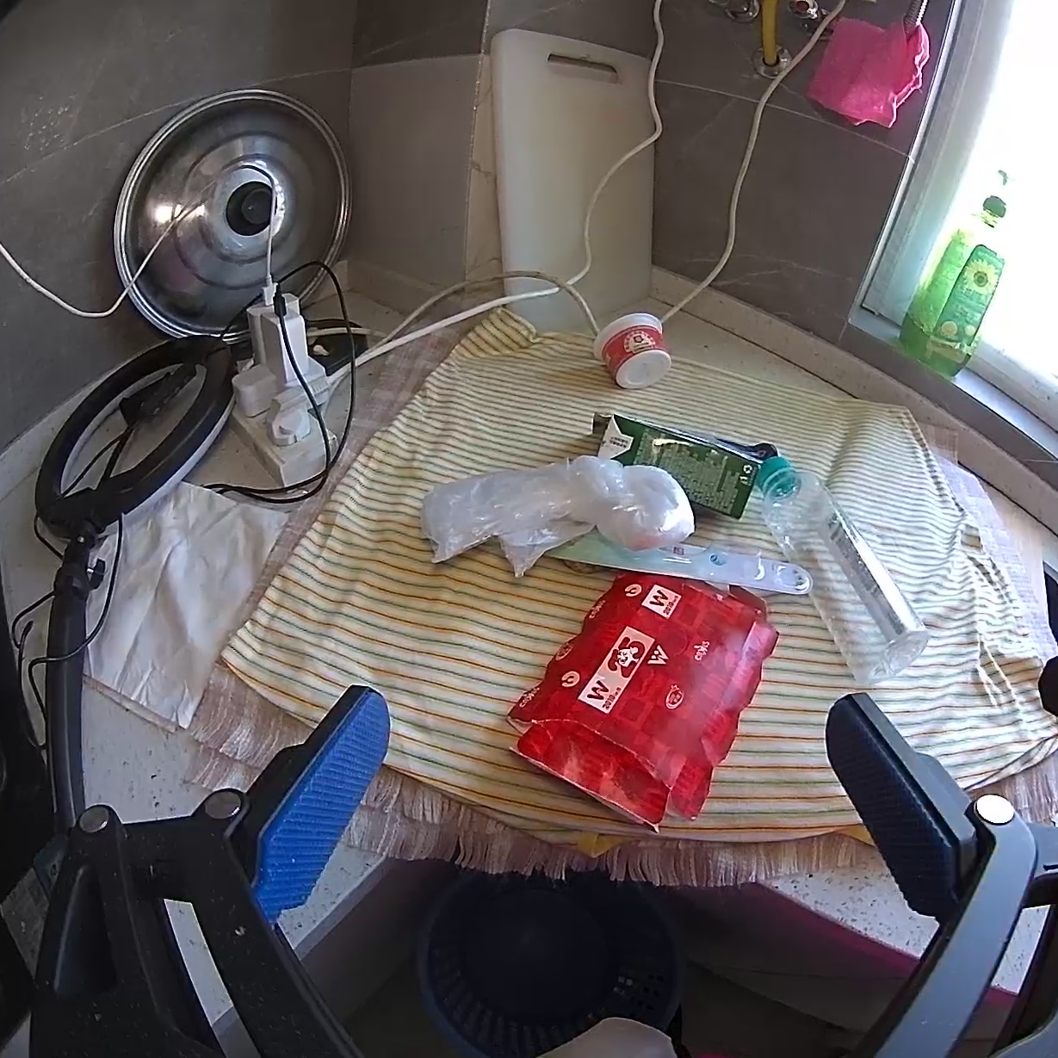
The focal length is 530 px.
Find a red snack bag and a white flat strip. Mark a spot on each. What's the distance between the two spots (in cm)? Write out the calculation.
Red snack bag: pixel (652, 689), depth ≈ 26.4 cm
White flat strip: pixel (713, 565), depth ≈ 32.3 cm
Gap across the image ≈ 7.5 cm
Depth gap = 32.3 - 26.4 = 5.9 cm
Straight-line distance = √(gap across the image² + depth gap²) = √(7.5² + 5.9²) = 9.5 cm
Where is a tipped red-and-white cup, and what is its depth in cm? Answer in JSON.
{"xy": [633, 349], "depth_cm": 46.2}
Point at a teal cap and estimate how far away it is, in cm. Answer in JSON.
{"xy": [778, 478], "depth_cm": 38.5}
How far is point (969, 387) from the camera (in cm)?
54.1
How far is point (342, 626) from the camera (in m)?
0.288
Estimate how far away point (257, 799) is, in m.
0.066
